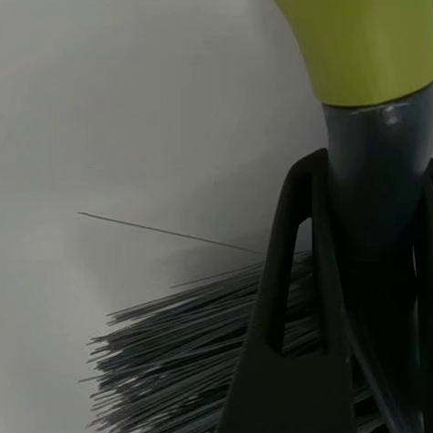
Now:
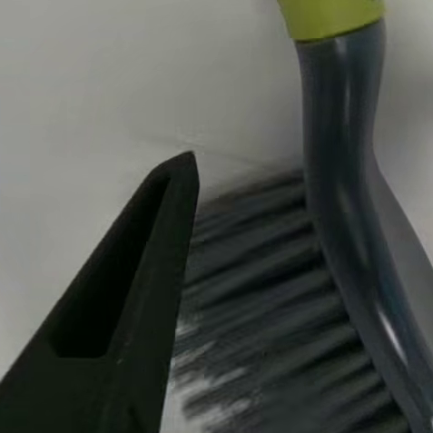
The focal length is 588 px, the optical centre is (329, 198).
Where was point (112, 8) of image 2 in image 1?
[68, 33]
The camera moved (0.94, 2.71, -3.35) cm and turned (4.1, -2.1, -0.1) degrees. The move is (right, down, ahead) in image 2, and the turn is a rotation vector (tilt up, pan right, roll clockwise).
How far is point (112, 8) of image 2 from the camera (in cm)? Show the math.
Match in image 1: (68, 33)
Lens distortion: small
With the camera's turn undone = (68, 33) rotated by (-4.1, 2.1, 0.1) degrees = (98, 79)
Shift in y = 79 − 8 = 71 px
Pixels from centre = 79 − 198 = -119 px
Depth = (focal length × move down − pixels from centre × move ahead) ÷ shift = (588 × 2.71 − (-119) × (-3.35)) ÷ 71 = (1593.48 − 398.65) ÷ 71 = 1194.83 ÷ 71 = 16.8 cm
